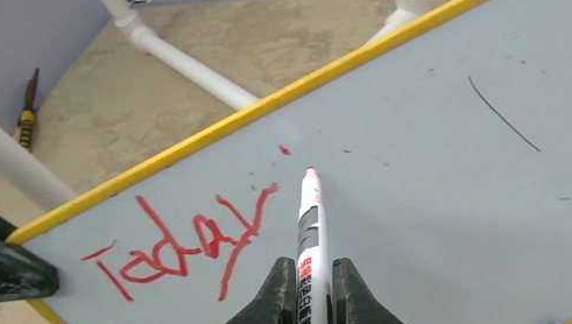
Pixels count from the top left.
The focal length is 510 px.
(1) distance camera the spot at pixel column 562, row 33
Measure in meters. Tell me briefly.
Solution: I'd say 0.216 meters.
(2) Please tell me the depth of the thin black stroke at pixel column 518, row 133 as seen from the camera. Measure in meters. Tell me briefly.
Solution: That's 0.230 meters.
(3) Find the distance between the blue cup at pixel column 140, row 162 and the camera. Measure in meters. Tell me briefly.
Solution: I can't answer that: there isn't a blue cup in the photo.
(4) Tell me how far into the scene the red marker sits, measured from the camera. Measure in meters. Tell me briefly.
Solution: I'd estimate 0.162 meters.
